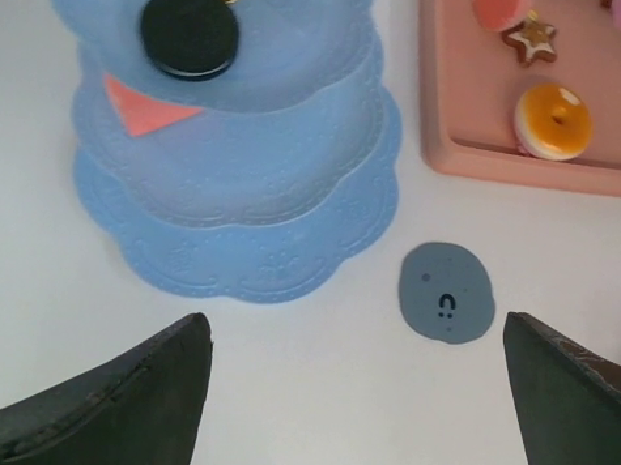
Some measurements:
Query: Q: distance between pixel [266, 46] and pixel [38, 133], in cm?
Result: 28 centimetres.
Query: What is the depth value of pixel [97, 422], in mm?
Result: 87 millimetres.
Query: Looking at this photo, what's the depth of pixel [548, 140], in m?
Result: 0.45 metres.
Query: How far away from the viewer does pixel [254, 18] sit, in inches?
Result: 11 inches.
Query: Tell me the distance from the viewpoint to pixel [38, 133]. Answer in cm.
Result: 48 centimetres.
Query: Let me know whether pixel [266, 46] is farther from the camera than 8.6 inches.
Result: Yes.
